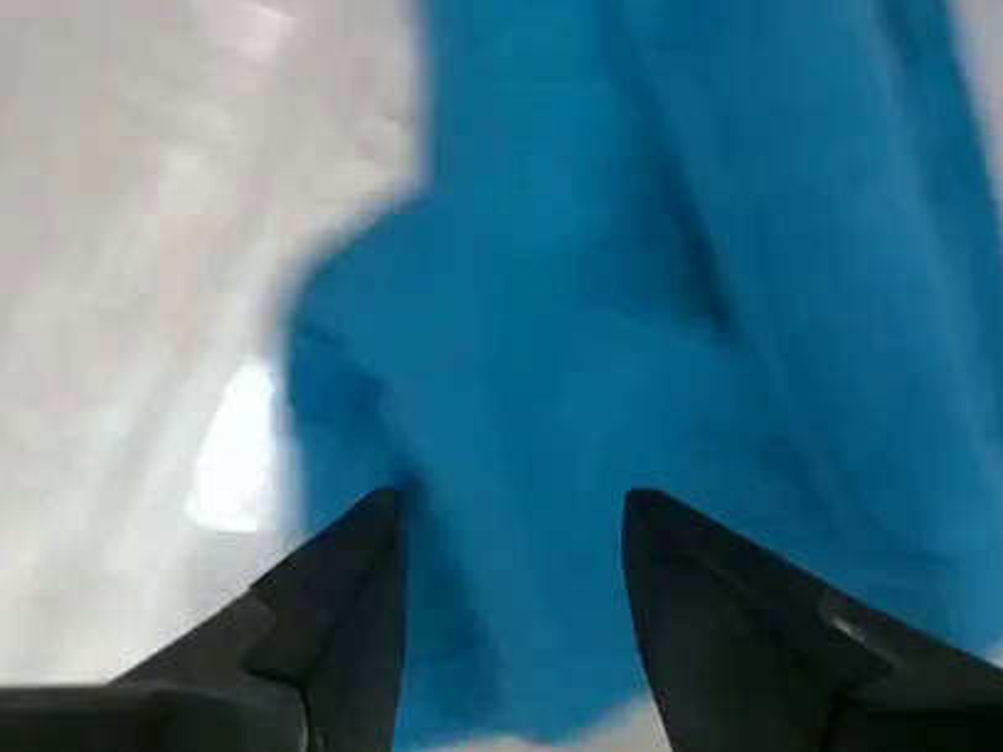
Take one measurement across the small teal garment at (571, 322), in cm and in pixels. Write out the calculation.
Physical size ≈ 16.7 cm
Endpoints: (286, 384), (1001, 229)
Size in the image = sqrt((1001 - 286)^2 + (384 - 229)^2) = 732 px
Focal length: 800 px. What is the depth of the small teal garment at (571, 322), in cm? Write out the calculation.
Distance = focal length * physical size / size in the image = 800 * 16.7 / 732 = 18.3 cm
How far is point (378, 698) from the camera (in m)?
0.079
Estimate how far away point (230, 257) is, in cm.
17.9
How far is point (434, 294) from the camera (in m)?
0.172
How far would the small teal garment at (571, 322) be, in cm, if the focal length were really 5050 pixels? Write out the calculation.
Distance = focal length * physical size / size in the image = 5050 * 16.7 / 732 = 115.2 cm
